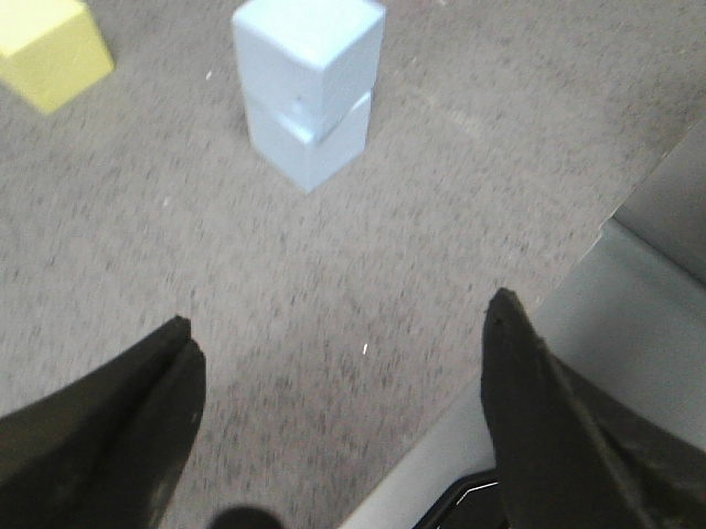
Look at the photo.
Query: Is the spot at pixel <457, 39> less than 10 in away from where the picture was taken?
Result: No
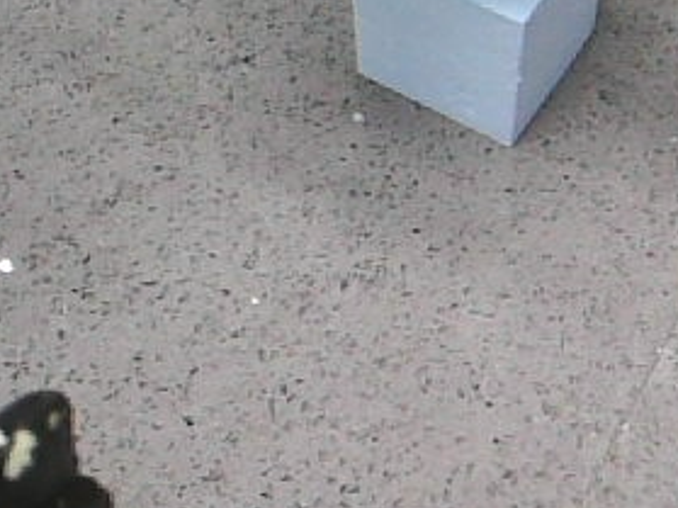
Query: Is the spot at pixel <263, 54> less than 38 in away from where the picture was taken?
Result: Yes
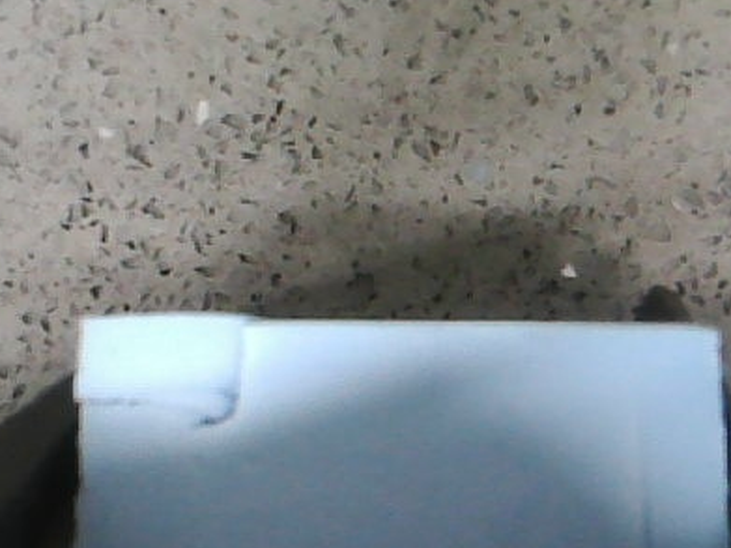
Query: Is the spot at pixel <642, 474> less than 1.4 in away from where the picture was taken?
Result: No
